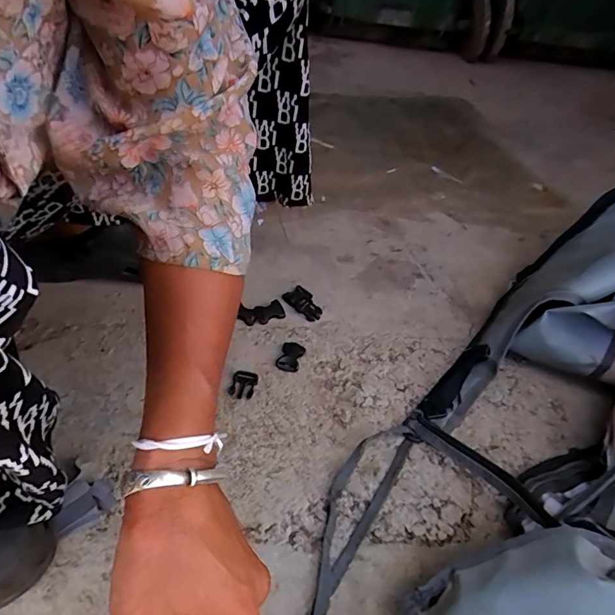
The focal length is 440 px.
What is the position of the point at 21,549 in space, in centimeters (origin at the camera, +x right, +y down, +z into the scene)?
(-20.5, 17.4, 31.6)

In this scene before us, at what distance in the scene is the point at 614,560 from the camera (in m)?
0.300

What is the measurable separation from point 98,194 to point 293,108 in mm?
233

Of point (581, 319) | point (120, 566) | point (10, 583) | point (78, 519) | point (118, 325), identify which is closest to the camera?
point (120, 566)

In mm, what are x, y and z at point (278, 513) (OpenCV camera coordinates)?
(-26, 184, 397)

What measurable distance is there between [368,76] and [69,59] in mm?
1080

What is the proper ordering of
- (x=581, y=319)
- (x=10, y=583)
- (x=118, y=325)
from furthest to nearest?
1. (x=118, y=325)
2. (x=581, y=319)
3. (x=10, y=583)

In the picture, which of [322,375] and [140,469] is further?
[322,375]

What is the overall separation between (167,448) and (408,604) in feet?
0.757

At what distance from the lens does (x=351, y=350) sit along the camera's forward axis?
20.96 inches

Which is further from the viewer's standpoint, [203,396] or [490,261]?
[490,261]

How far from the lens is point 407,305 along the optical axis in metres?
0.592

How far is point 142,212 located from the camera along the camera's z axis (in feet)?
0.903

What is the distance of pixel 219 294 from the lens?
0.917 feet

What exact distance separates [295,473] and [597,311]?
34.3 centimetres

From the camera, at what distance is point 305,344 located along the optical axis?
1.725 feet

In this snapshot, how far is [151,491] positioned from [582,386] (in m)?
0.492

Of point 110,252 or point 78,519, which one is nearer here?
point 78,519

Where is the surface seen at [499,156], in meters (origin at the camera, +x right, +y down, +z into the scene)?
(0.417, -0.328, 0.964)

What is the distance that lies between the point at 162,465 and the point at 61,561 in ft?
0.728

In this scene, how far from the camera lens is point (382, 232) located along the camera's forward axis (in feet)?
2.267

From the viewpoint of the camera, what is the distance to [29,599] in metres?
0.344

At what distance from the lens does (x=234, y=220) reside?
0.290 meters
